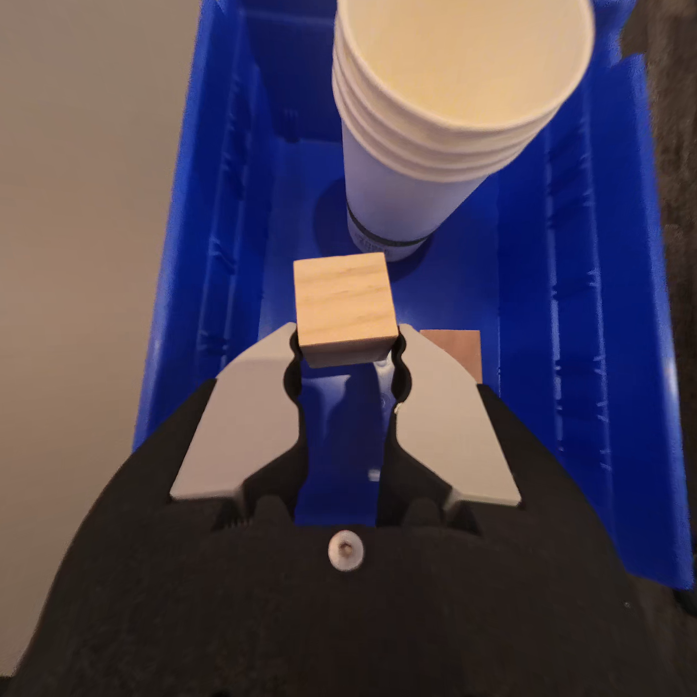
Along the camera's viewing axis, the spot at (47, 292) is 21 cm out.
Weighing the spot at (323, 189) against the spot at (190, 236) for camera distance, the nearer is the spot at (190, 236).
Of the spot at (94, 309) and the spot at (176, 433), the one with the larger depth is the spot at (94, 309).
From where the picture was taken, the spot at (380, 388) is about 21 cm away.
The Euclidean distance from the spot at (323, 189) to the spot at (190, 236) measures 14 cm.
